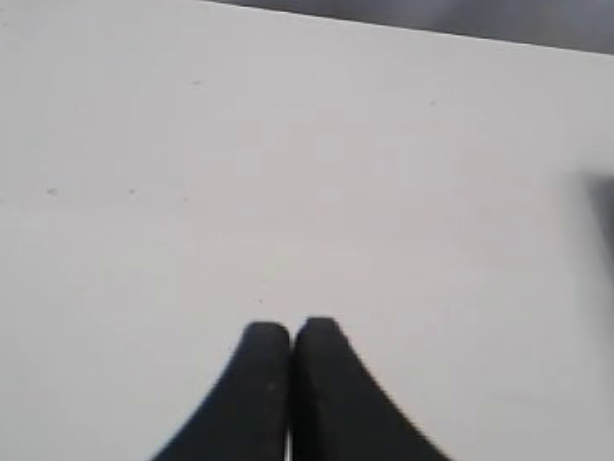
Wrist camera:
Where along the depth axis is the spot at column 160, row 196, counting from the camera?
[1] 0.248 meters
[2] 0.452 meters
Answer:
2
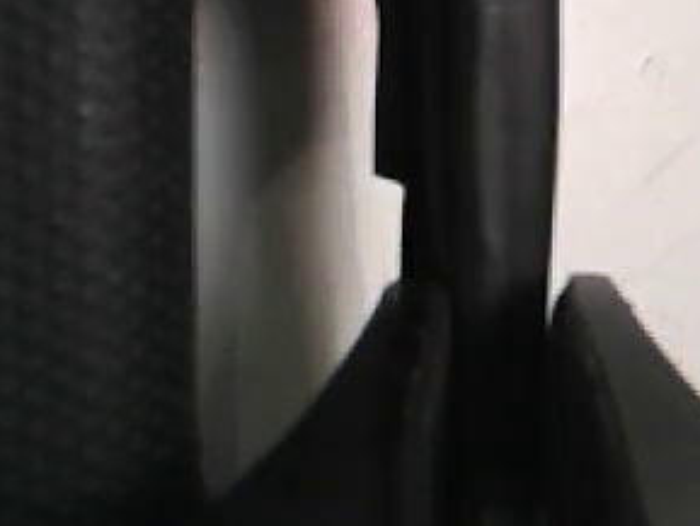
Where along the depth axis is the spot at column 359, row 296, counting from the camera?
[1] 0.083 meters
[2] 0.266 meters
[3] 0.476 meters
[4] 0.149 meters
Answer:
4
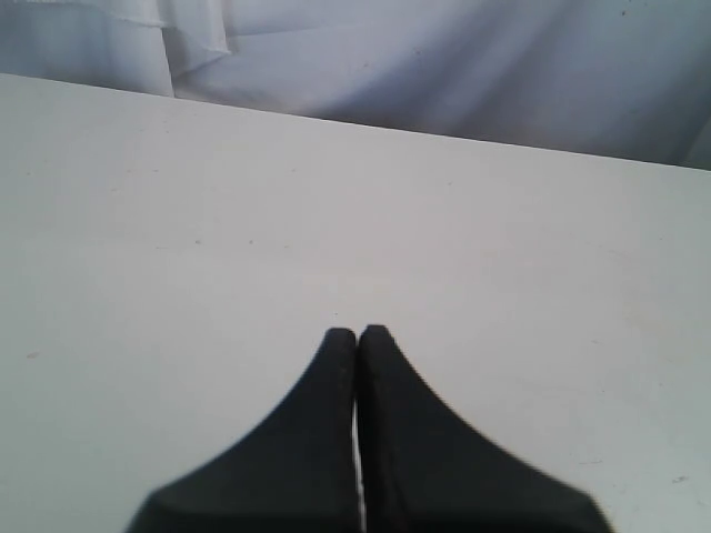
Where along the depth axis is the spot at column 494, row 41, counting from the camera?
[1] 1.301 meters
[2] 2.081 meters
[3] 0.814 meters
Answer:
3
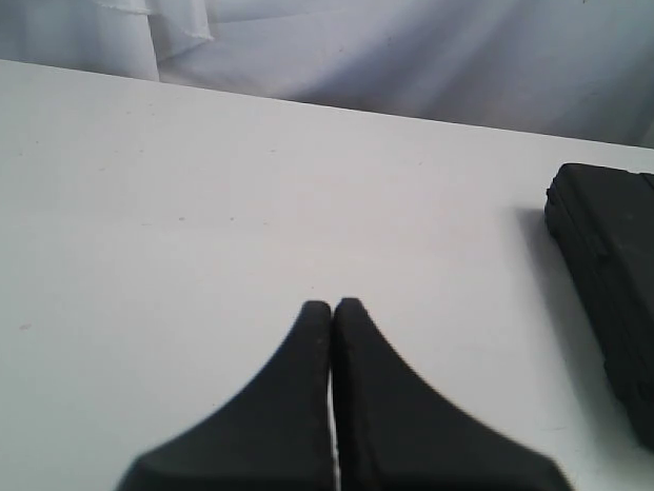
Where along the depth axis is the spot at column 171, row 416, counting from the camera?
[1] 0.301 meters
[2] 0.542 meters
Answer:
1
